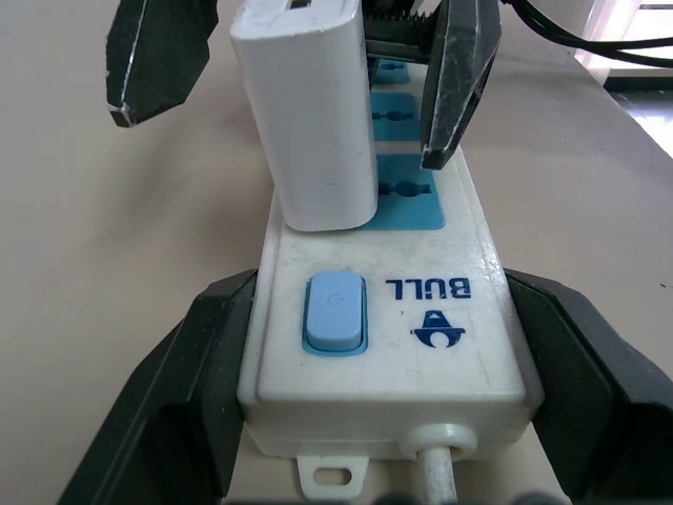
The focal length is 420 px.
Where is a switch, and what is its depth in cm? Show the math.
Pixel: (333, 311)
Endpoints: (304, 311), (365, 311)
Size in pixels = 365 - 304 = 61 px
Real size ≈ 1.3 cm
Distance from the camera = focal length × real size / size in pixels = 420 × 1.3 / 61 = 9.0 cm
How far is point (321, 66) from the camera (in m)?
0.076
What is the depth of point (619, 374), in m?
0.061
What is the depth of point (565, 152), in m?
0.179
